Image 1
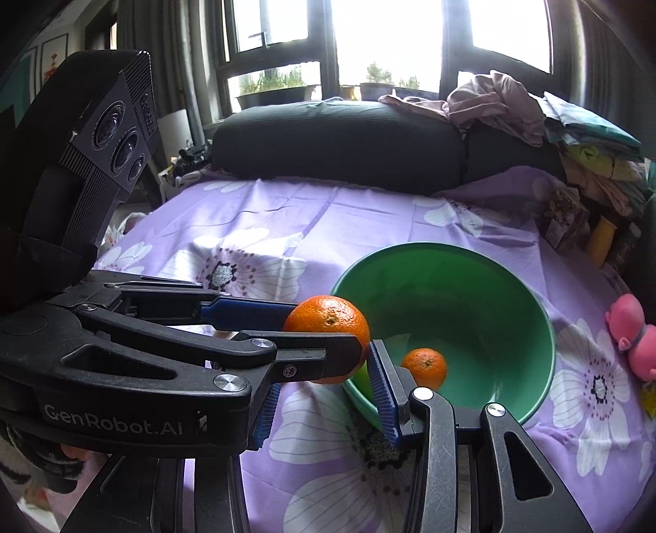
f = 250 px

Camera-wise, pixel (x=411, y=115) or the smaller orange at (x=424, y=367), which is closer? the smaller orange at (x=424, y=367)
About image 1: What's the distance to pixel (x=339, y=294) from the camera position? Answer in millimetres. about 212 millimetres
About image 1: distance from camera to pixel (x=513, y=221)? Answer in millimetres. about 433 millimetres
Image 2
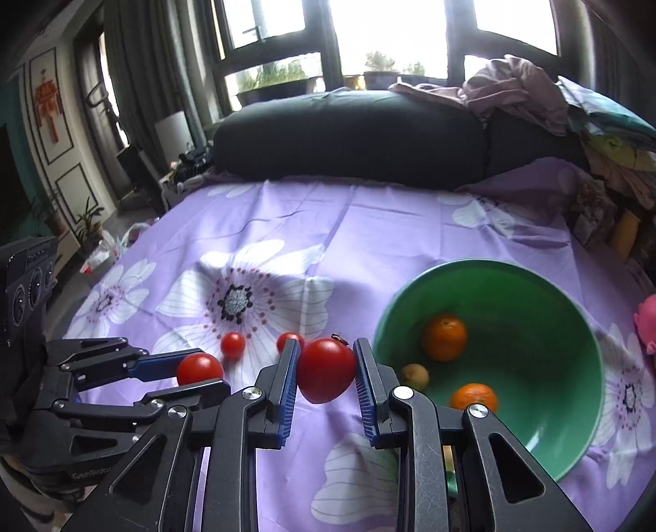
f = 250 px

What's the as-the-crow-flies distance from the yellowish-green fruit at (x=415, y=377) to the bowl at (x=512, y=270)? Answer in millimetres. about 139 millimetres
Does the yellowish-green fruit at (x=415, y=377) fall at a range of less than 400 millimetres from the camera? yes
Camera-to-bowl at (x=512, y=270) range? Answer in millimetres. about 195 millimetres
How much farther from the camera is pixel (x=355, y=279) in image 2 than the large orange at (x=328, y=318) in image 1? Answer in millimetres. 161 millimetres
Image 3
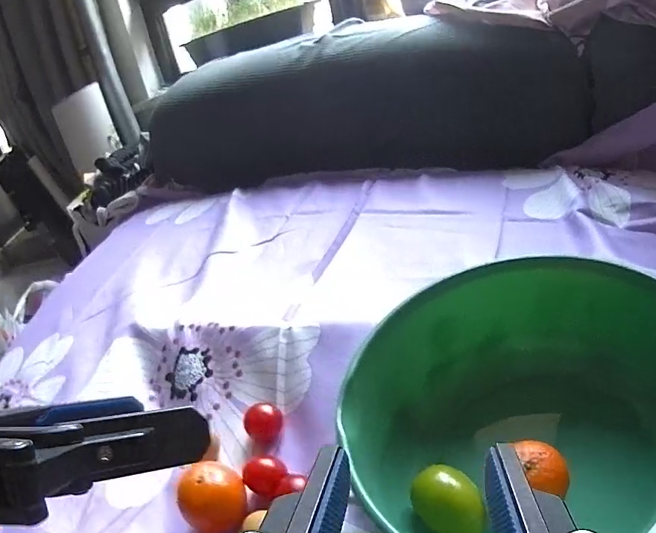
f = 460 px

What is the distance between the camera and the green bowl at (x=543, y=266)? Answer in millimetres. about 261 millimetres
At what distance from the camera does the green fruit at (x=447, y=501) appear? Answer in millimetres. about 200 millimetres
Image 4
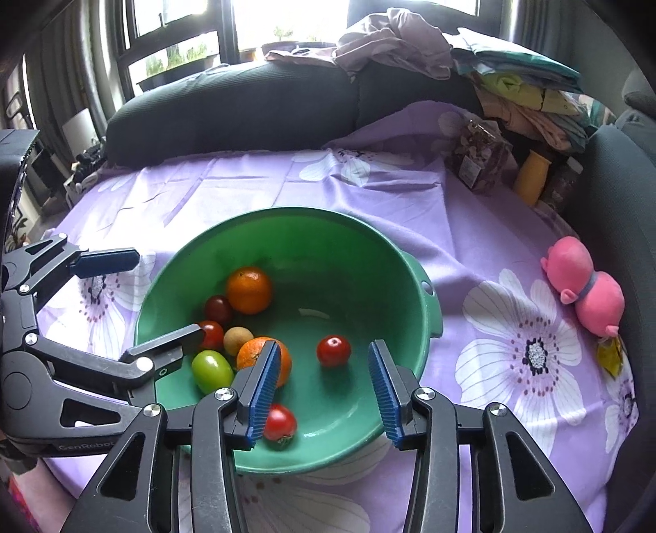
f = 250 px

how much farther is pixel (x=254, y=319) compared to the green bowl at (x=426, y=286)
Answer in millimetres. about 70 millimetres
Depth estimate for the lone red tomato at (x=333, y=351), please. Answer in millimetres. about 189 millimetres
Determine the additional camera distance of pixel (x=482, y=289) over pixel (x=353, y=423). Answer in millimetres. about 82 millimetres
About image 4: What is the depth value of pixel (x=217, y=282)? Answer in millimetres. about 231 millimetres
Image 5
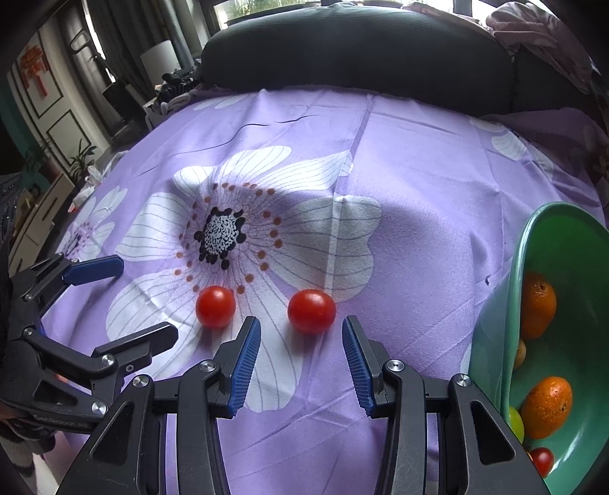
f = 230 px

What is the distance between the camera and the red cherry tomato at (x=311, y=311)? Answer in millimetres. about 130 millimetres
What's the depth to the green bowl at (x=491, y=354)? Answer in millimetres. about 71 millimetres
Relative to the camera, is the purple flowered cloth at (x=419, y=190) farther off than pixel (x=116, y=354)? yes
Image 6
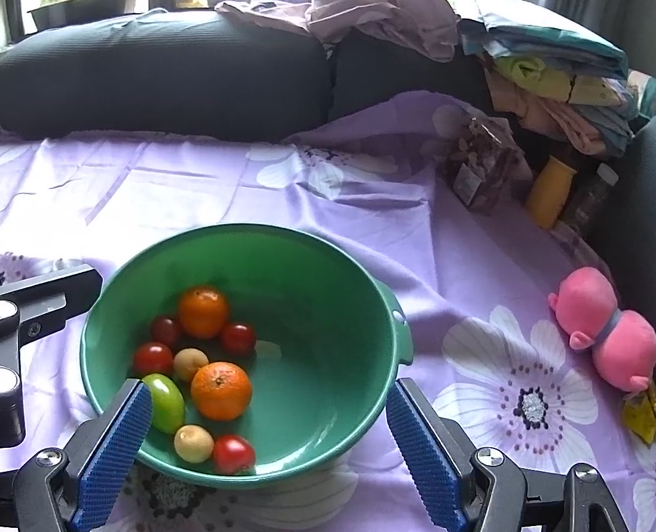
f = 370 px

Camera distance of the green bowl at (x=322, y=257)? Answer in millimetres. about 289 millimetres
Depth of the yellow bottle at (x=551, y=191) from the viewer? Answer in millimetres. about 549 millimetres
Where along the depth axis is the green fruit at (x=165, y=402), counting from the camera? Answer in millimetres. about 221 millimetres
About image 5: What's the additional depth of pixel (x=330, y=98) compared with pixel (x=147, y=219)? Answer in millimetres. about 135 millimetres
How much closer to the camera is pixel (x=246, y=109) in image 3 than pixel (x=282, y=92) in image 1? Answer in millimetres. 368 millimetres
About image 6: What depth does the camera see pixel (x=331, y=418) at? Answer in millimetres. about 250 millimetres
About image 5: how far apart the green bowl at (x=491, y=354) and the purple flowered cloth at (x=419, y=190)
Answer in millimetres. about 137 millimetres
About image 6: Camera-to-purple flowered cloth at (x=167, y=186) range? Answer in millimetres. about 445 millimetres
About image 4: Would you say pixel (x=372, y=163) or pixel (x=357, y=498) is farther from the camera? pixel (x=372, y=163)
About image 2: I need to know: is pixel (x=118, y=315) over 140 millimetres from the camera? yes
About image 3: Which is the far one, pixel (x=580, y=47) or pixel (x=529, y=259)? pixel (x=580, y=47)
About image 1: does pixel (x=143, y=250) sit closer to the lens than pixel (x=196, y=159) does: yes
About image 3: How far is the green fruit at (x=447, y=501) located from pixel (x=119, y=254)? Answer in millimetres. about 618 millimetres
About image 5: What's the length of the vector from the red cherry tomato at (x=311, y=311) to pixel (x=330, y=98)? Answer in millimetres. about 359 millimetres
